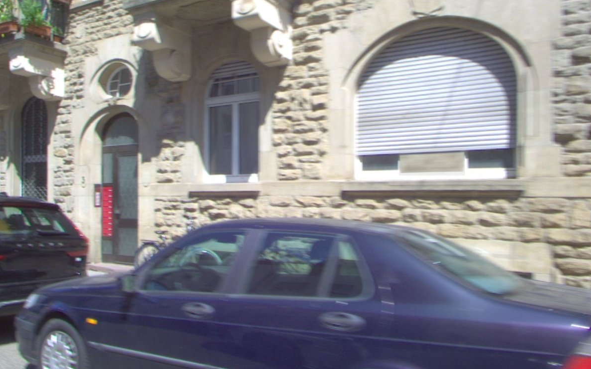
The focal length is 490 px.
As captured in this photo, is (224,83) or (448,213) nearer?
(448,213)

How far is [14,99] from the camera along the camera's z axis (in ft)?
37.1

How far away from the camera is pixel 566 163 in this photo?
586cm

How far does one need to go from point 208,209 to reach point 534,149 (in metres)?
5.03

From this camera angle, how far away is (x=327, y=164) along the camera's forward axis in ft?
24.0

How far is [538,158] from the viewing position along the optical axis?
19.6ft

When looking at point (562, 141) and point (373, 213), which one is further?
point (373, 213)

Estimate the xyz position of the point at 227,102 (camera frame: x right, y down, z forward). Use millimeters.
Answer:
(-1200, -1382, 8572)

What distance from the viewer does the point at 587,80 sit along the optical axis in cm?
577

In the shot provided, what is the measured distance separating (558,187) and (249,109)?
17.1 feet

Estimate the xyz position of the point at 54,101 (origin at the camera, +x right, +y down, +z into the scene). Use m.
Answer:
(-5.26, -1.73, 10.56)

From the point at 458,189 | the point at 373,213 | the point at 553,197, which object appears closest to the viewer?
the point at 553,197

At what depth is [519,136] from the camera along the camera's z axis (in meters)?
6.28

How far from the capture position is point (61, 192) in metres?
10.4

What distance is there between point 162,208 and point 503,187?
5736 mm

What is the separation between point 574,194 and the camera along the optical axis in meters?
5.74

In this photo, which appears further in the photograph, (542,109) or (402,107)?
(402,107)

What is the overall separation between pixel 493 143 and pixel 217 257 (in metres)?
4.53

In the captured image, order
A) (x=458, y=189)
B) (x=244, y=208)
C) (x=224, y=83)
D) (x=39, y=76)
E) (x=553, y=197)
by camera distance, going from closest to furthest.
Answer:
(x=553, y=197), (x=458, y=189), (x=244, y=208), (x=224, y=83), (x=39, y=76)

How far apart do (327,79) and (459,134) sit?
204 cm

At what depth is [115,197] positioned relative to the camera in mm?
9894

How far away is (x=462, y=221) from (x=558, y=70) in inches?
80.6

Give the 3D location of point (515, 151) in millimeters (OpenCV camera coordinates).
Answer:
(2828, -406, 6396)
